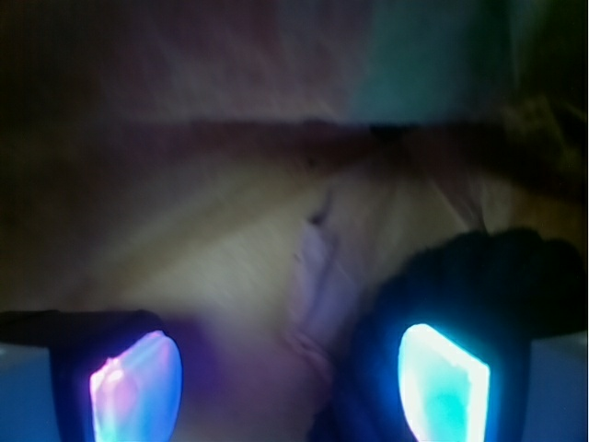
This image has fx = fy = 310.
the point at x=270, y=115 observed depth:
9.2 cm
distance the point at x=202, y=247 to the point at x=270, y=115:
4.5 cm
Euclidean the point at x=116, y=269–the point at x=218, y=190:
3.7 cm
camera-to-point at x=218, y=190 distance:
8.9 cm
distance camera to the point at x=202, y=247:
8.6 cm
